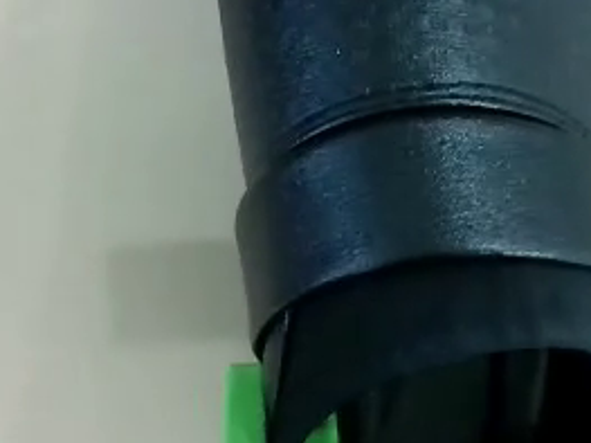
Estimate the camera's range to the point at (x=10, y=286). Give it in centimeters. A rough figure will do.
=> 21 cm
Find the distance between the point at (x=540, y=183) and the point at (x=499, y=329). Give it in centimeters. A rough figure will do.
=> 2 cm
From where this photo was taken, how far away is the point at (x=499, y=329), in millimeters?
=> 100 mm
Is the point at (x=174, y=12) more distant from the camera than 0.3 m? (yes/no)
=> No
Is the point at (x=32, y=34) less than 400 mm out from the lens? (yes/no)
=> Yes
